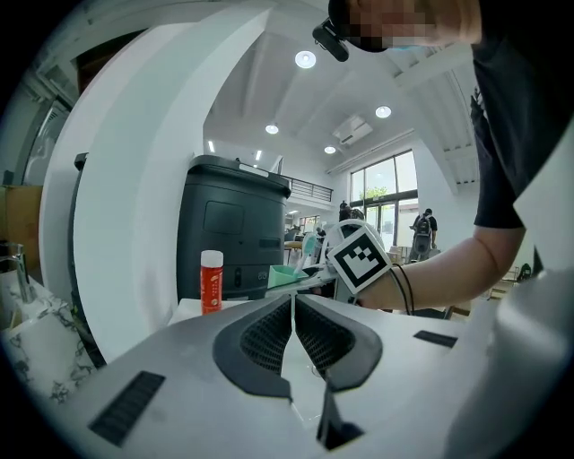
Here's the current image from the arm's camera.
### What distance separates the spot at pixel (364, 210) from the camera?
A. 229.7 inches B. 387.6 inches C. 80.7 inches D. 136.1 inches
A. 229.7 inches

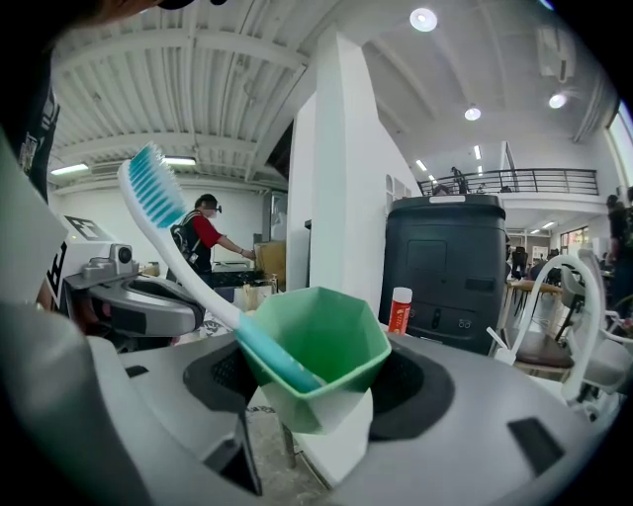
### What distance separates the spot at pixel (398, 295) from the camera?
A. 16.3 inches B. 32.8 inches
A. 16.3 inches

